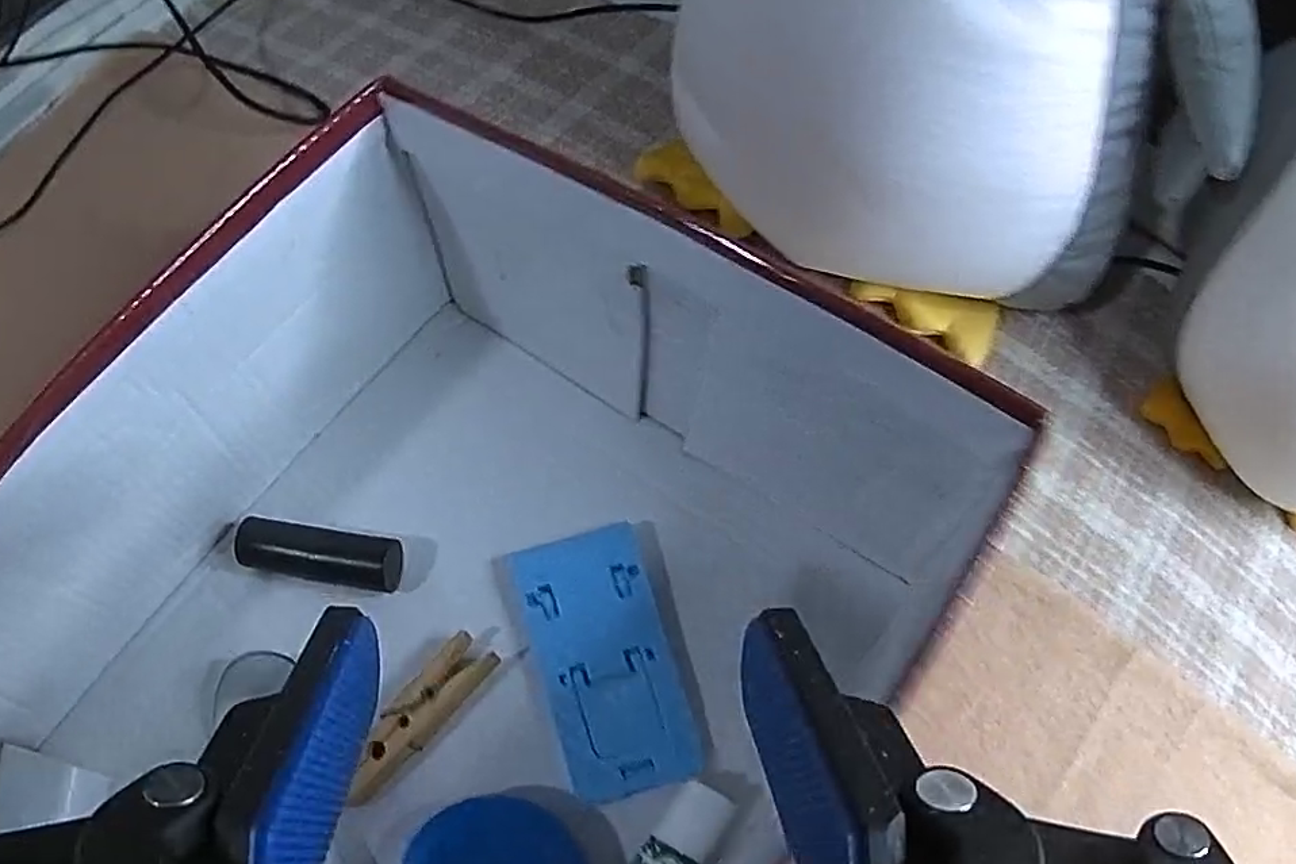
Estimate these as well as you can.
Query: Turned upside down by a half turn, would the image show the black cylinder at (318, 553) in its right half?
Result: yes
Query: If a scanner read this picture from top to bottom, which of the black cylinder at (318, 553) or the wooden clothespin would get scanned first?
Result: the black cylinder
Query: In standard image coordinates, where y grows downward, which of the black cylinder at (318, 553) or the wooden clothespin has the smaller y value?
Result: the black cylinder
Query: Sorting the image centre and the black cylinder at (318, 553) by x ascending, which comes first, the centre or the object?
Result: the object
